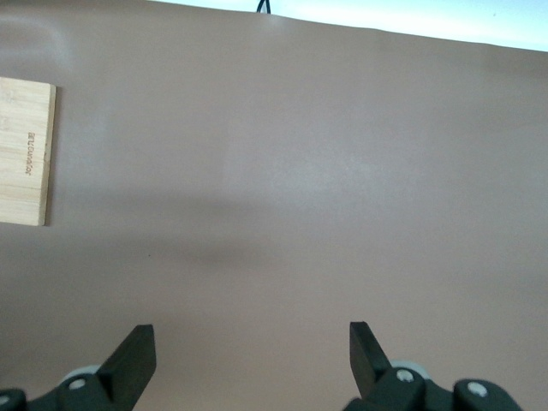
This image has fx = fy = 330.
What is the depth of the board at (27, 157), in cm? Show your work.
Actual size ~ 23.7 cm
Endpoints: (27, 80), (27, 224)
Apparent size = 224 - 80 = 144 px
Distance = focal length * actual size / apparent size = 330 * 23.7 / 144 = 54.3 cm
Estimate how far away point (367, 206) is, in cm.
57.5
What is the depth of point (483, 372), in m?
0.593
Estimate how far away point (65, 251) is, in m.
0.572
